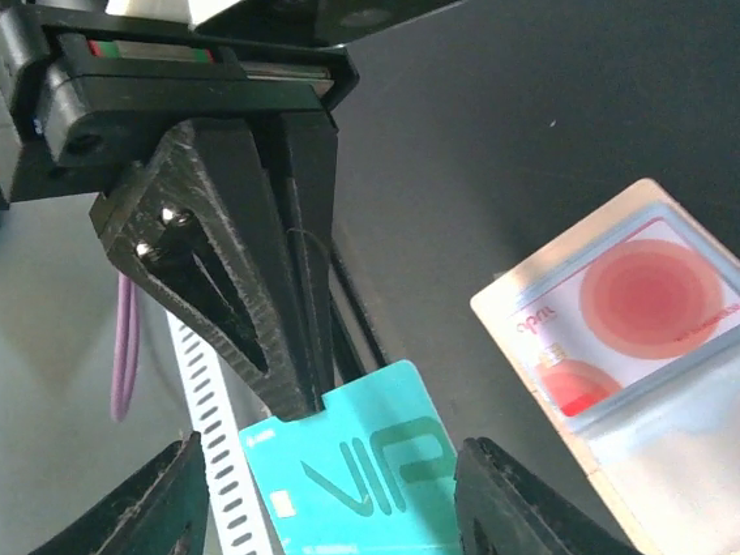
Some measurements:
How far to the side of the end effector does the teal credit card lie (centimetres)? 0.7 cm to the right, roughly.
Is the gripper going to be short of the teal credit card even after moving 4.6 cm in the direction it points? (Y/N) N
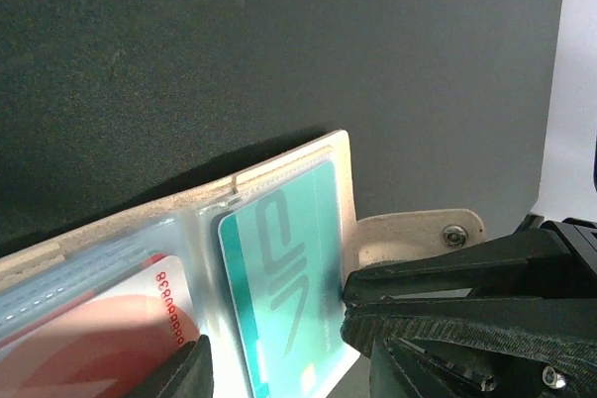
How far to the side of the end effector does the stiff credit card at pixel (45, 383) lie (centimetres)? 4.5 cm to the left, roughly.
Is the gripper going to be short of the teal credit card at pixel (280, 242) even after moving 2 cm in the direction it points? (Y/N) Y
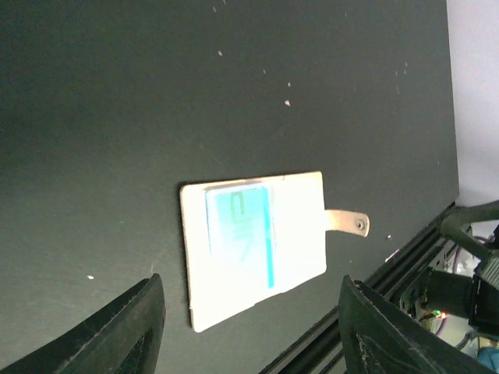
How far to the side of the end effector does the teal credit card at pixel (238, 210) lie (centimetres)? 1.2 cm to the left, roughly.
Is the gripper going to be short of the teal credit card even after moving 30 cm in the direction it points? (Y/N) N
